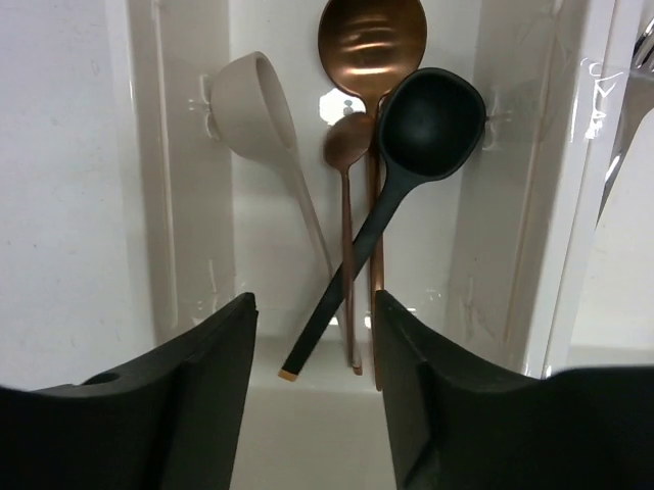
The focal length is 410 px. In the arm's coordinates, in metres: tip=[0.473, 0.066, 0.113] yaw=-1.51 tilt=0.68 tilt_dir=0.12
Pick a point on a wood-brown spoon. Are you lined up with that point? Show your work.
Wood-brown spoon: pixel (348, 140)
Where the gripper would land if it went straight down: (327, 255)
Offset right in the picture ≈ 0.013 m
Offset up in the picture ≈ 0.060 m
Picture right, in the arm's axes = (cos(yaw), sin(yaw)) = (cos(-1.51), sin(-1.51)) = (0.061, -0.998)
Picture up, in the arm's axes = (-sin(yaw), cos(yaw)) = (0.998, 0.061)
Move = offset right × picture right + offset up × picture up = 0.013 × (0.061, -0.998) + 0.060 × (0.998, 0.061) = (0.061, -0.009) m
Goal = tip + move = (0.473, 0.066) + (0.061, -0.009) = (0.534, 0.057) m
Length of the move = √(0.061² + (-0.009)²) = 0.062 m
Lined up (within 0.02 m)? 0.062 ≥ 0.02, so no
